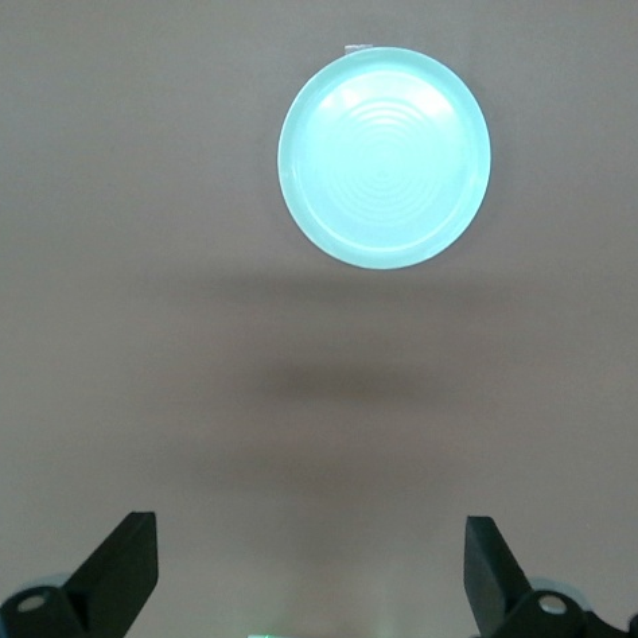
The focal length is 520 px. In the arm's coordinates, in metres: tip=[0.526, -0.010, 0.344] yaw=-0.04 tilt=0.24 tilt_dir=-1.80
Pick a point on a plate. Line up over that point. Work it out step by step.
Plate: at (384, 147)
Spot straight below the gripper: (350, 279)
Error right in the picture ≈ 0.031 m
Error up in the picture ≈ 0.117 m
Picture right, in the arm's axes = (cos(yaw), sin(yaw)) = (cos(-0.04), sin(-0.04)) = (0.999, -0.040)
Picture up, in the arm's axes = (-sin(yaw), cos(yaw)) = (0.040, 0.999)
Move = error right × picture right + error up × picture up = 0.031 × (0.999, -0.040) + 0.117 × (0.040, 0.999) = (0.036, 0.116) m
Goal = tip + move = (0.526, -0.010) + (0.036, 0.116) = (0.562, 0.106) m
Length of the move = √(0.036² + 0.116²) = 0.121 m
Lined up already (within 0.02 m)? 0.121 ≥ 0.02, so no
